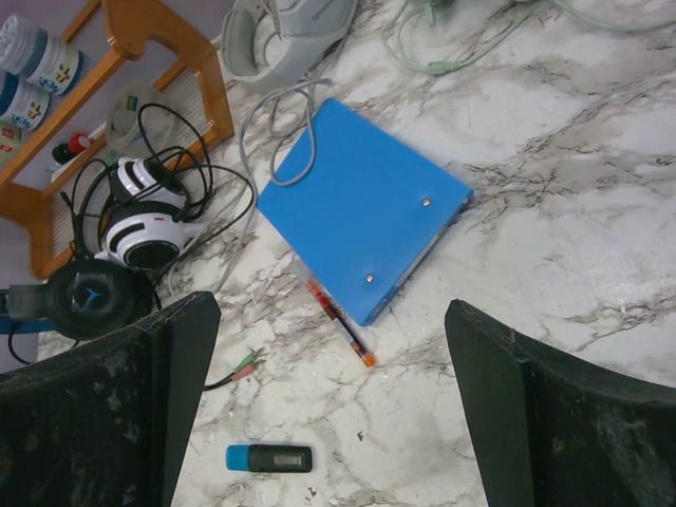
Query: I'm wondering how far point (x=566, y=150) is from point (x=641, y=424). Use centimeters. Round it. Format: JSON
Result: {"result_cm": 34}
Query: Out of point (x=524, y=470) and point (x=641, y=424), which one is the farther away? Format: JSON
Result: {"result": "point (x=524, y=470)"}
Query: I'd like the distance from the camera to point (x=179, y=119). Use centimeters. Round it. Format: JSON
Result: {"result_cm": 63}
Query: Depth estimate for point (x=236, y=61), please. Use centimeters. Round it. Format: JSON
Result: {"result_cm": 55}
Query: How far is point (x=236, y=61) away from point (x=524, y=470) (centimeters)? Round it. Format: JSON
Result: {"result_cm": 59}
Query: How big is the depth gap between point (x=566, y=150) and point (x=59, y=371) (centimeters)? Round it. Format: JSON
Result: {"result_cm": 26}
